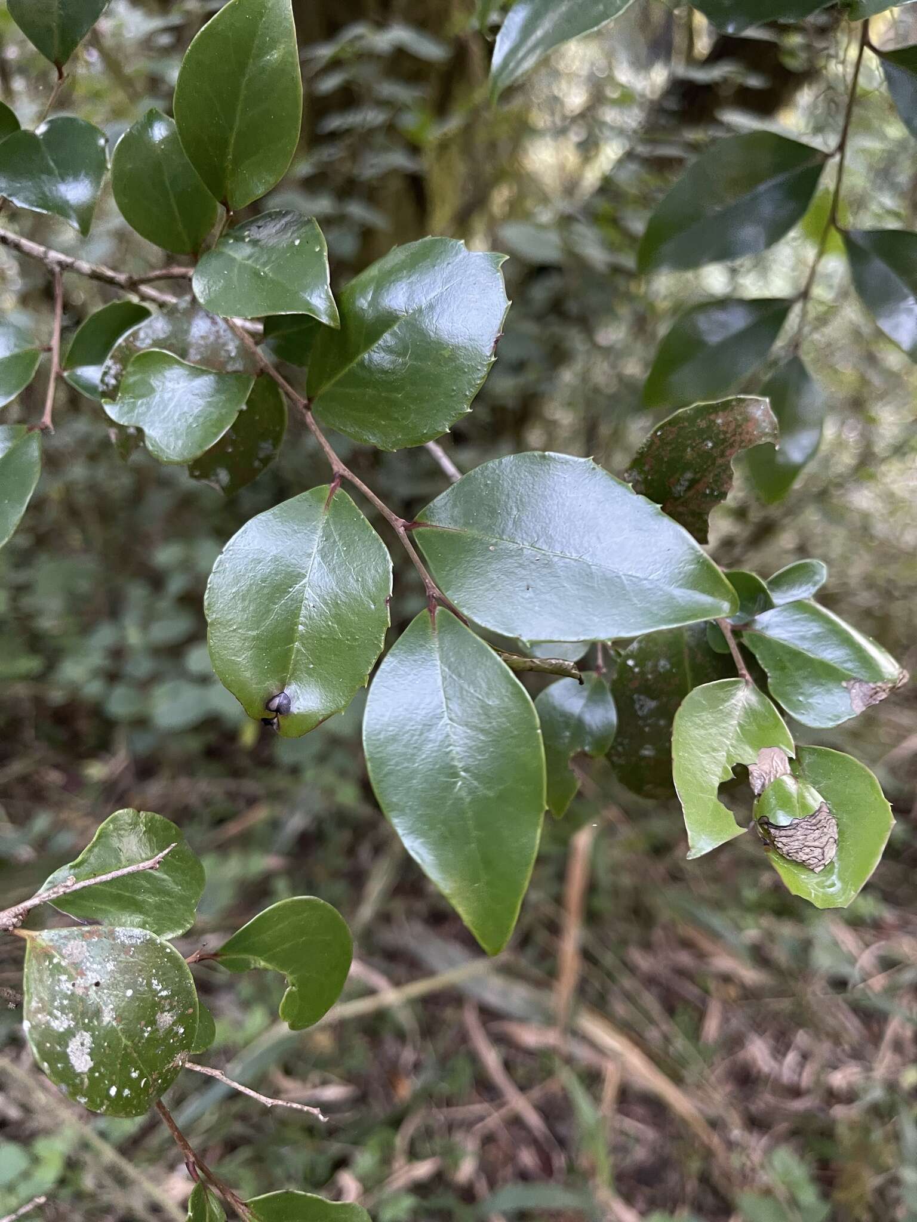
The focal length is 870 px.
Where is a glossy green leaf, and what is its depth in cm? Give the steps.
Location: (459, 770)
Endpoints: (422, 614), (500, 949)
Size in the image = sqrt((500 - 422)**2 + (949 - 614)**2) = 344 px
Actual size ~ 5.5 cm
Distance = focal length * actual size / size in the image = 870 * 5.5 / 344 = 13.9 cm
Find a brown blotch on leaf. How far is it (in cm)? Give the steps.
Location: (805, 838)
Endpoints: (760, 836), (836, 841)
Size in the image = sqrt((836 - 760)**2 + (841 - 836)**2) = 76 px
Actual size ~ 1.3 cm
Distance = focal length * actual size / size in the image = 870 * 1.3 / 76 = 14.9 cm
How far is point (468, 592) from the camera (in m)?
0.150
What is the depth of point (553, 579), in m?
0.145
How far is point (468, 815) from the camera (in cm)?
13.7
